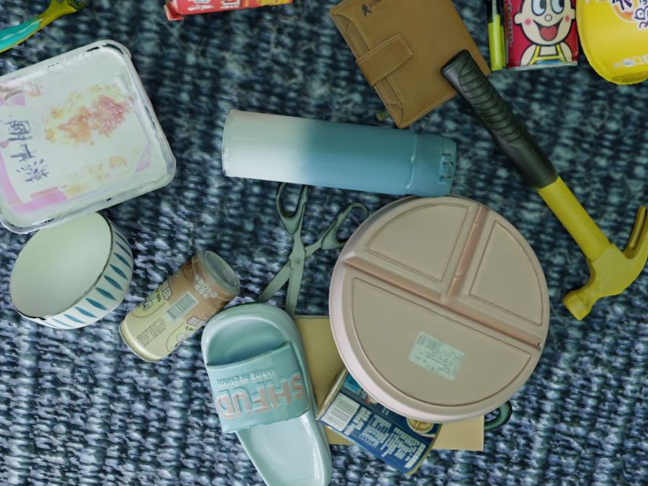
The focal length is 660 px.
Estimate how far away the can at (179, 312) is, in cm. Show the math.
Opposite edges: (131, 350), (228, 264)
Real span across the line of sight ≈ 13.0 cm
Span in pixels = sqrt((228 - 131)^2 + (350 - 264)^2) = 130 px
Distance = focal length * real span / span in pixels = 660 * 13.0 / 130 = 66.0 cm
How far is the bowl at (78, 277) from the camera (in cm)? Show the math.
Opposite edges: (11, 272), (133, 272)
Real span across the line of sight ≈ 11.7 cm
Span in pixels = 133 - 11 = 122 px
Distance = focal length * real span / span in pixels = 660 * 11.7 / 122 = 63.3 cm
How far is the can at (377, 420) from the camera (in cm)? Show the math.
Opposite edges: (328, 393), (429, 452)
Real span across the line of sight ≈ 11.7 cm
Span in pixels = sqrt((429 - 328)^2 + (452 - 393)^2) = 117 px
Distance = focal length * real span / span in pixels = 660 * 11.7 / 117 = 66.0 cm
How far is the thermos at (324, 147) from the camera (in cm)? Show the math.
Opposite edges: (222, 142), (455, 167)
Real span across the line of sight ≈ 22.4 cm
Span in pixels = sqrt((455 - 222)^2 + (167 - 142)^2) = 234 px
Distance = focal length * real span / span in pixels = 660 * 22.4 / 234 = 63.2 cm
